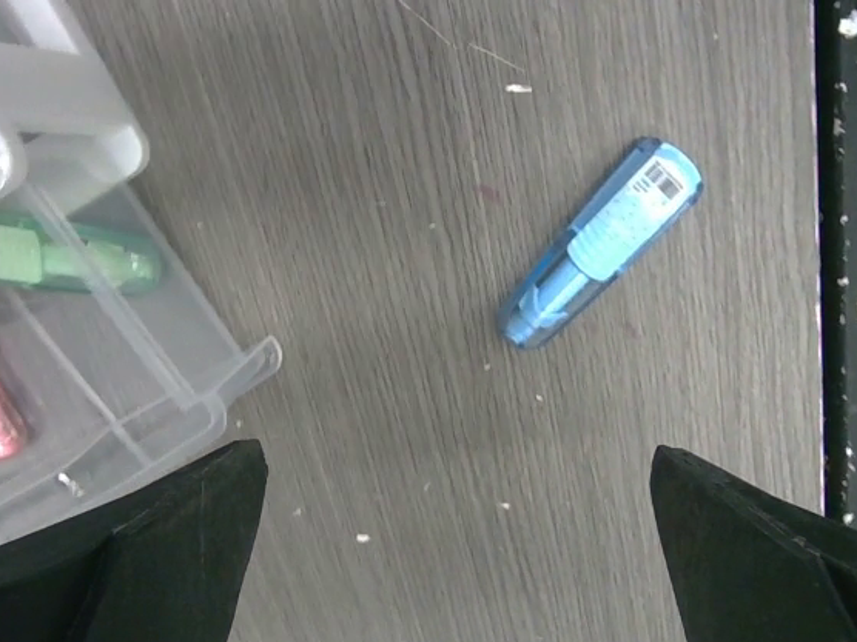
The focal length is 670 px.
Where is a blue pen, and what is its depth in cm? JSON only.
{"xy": [651, 188], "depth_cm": 21.7}
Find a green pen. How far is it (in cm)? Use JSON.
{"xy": [2, 253], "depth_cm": 22.5}
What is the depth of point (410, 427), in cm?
26.5
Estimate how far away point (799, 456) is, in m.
0.26
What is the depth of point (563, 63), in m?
0.22
